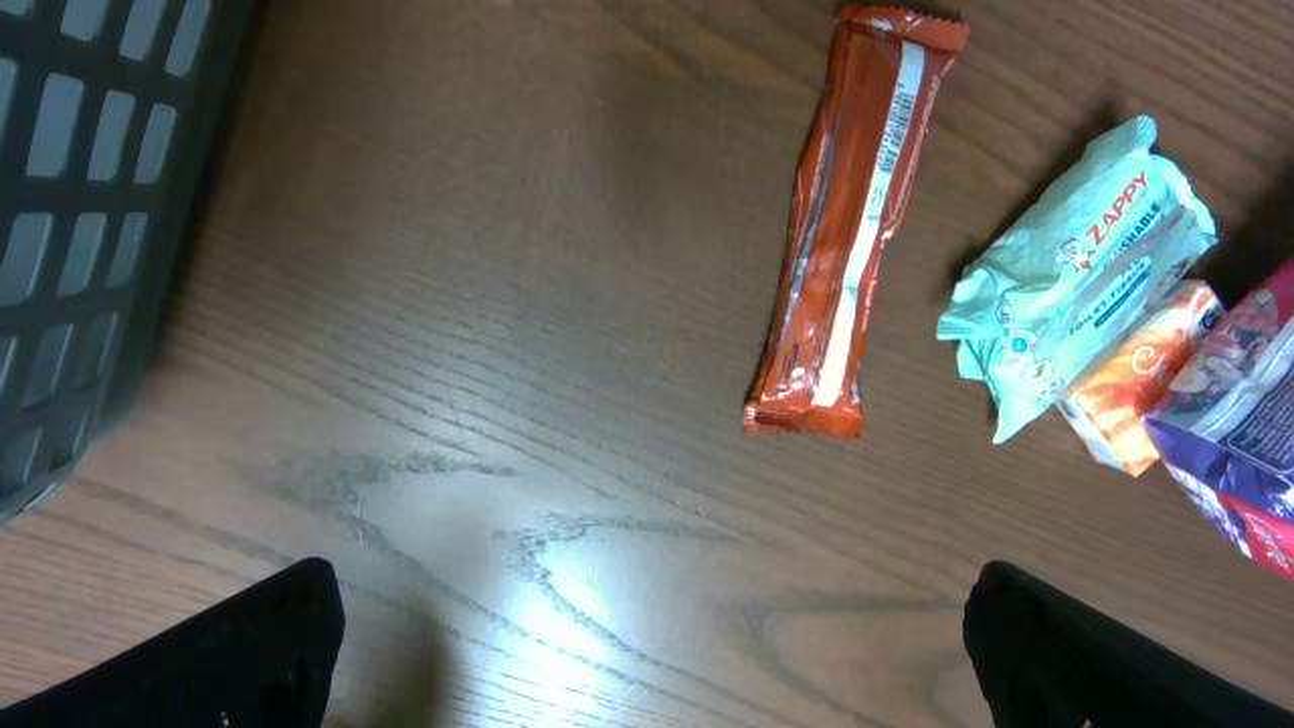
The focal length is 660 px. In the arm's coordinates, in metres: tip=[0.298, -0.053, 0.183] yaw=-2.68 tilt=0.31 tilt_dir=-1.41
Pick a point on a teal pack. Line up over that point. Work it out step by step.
Teal pack: pixel (1058, 290)
Spot straight below the gripper: (606, 372)
Offset right in the picture ≈ 0.175 m
Offset up in the picture ≈ 0.039 m
Picture right, in the arm's axes = (cos(yaw), sin(yaw)) = (cos(-2.68), sin(-2.68)) = (-0.895, -0.445)
Picture up, in the arm's axes = (-sin(yaw), cos(yaw)) = (0.445, -0.895)
Move = offset right * picture right + offset up * picture up = 0.175 * (-0.895, -0.445) + 0.039 * (0.445, -0.895) = (-0.139, -0.113) m
Target = tip + move = (0.298, -0.053) + (-0.139, -0.113) = (0.159, -0.166) m
Length of the move = sqrt((-0.139)^2 + (-0.113)^2) = 0.179 m
Lined up to begin with (within 0.02 m)? 0.179 >= 0.02, so no
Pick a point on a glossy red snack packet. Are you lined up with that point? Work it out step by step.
Glossy red snack packet: pixel (896, 47)
Spot straight below the gripper: (606, 372)
Offset right in the picture ≈ 0.110 m
Offset up in the picture ≈ 0.132 m
Picture right, in the arm's axes = (cos(yaw), sin(yaw)) = (cos(-2.68), sin(-2.68)) = (-0.895, -0.445)
Picture up, in the arm's axes = (-sin(yaw), cos(yaw)) = (0.445, -0.895)
Move = offset right * picture right + offset up * picture up = 0.110 * (-0.895, -0.445) + 0.132 * (0.445, -0.895) = (-0.040, -0.167) m
Target = tip + move = (0.298, -0.053) + (-0.040, -0.167) = (0.258, -0.220) m
Length of the move = sqrt((-0.040)^2 + (-0.167)^2) = 0.172 m
Lined up (within 0.02 m)? 0.172 >= 0.02, so no
